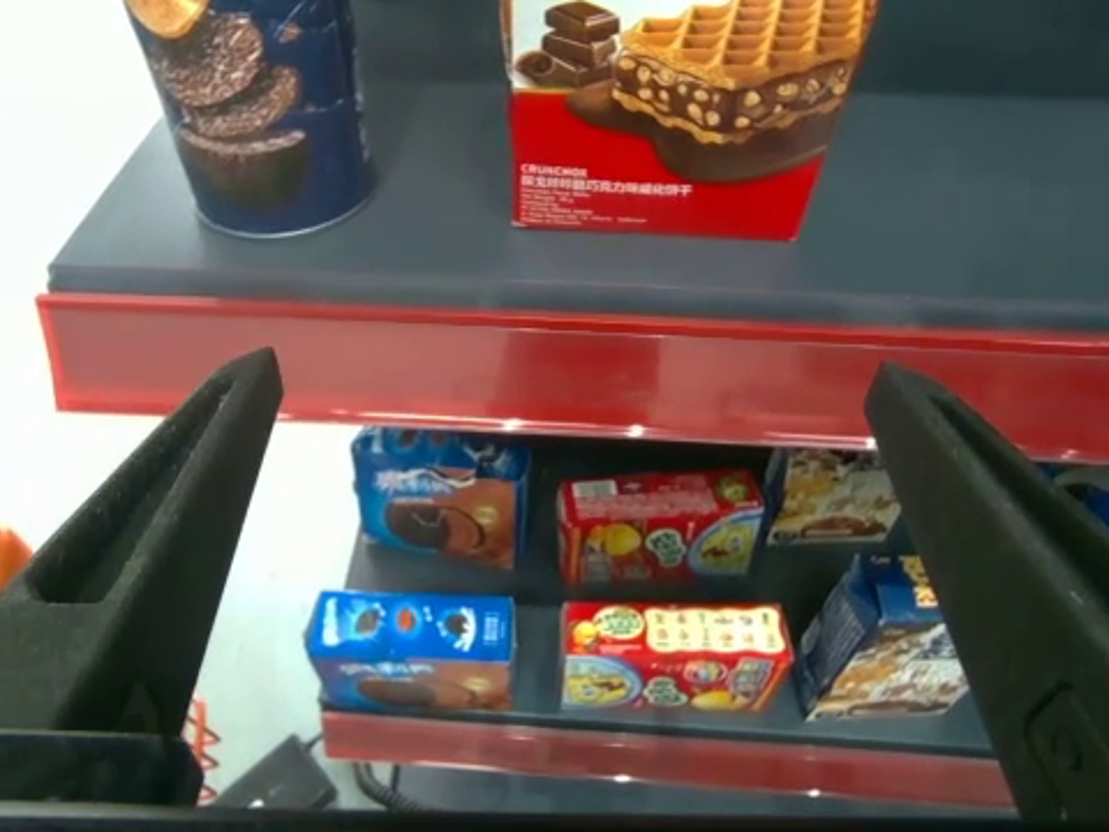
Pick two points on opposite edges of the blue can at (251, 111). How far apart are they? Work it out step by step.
Actual span ≈ 6.0 cm
Opposite edges: (168, 122), (356, 98)
Span in the image = sqrt((356 - 168)^2 + (122 - 98)^2) = 190 px
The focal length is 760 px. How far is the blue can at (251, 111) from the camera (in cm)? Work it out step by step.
Distance = focal length * actual span / span in the image = 760 * 6.0 / 190 = 24.0 cm
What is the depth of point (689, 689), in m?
0.52
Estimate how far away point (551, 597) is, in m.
0.61
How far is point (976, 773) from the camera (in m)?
0.53
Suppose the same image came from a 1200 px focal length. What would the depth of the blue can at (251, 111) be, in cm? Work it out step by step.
Distance = focal length * actual span / span in the image = 1200 * 6.0 / 190 = 37.9 cm
